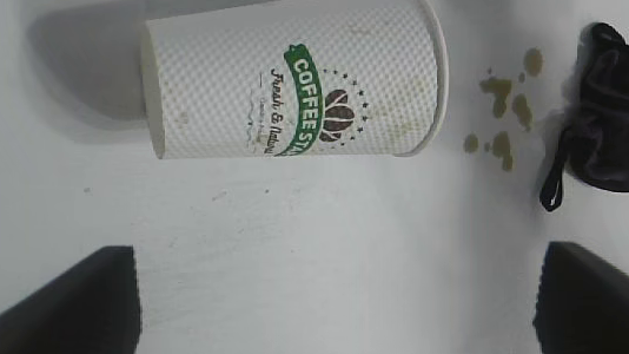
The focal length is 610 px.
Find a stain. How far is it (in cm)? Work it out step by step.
Pixel: (498, 87)
Opposite edges: (492, 77), (507, 108)
Apparent size = √((507 - 492)² + (108 - 77)²) = 34 px
Actual size ≈ 2.2 cm
Distance = focal length · actual size / apparent size = 610 · 2.2 / 34 = 39.5 cm
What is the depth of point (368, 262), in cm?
36.5
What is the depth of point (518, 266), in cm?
41.2
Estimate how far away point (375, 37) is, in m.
0.245
